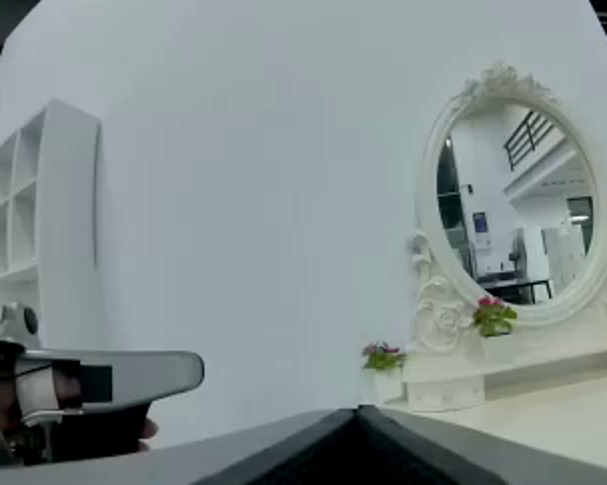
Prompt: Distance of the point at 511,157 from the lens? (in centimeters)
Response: The point at 511,157 has a depth from the camera of 68.2 centimeters.

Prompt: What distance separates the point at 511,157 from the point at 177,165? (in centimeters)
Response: The 3D distance between the point at 511,157 and the point at 177,165 comes to 103.5 centimeters.

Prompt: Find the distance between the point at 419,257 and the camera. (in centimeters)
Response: The range from the camera to the point at 419,257 is 69.8 centimeters.

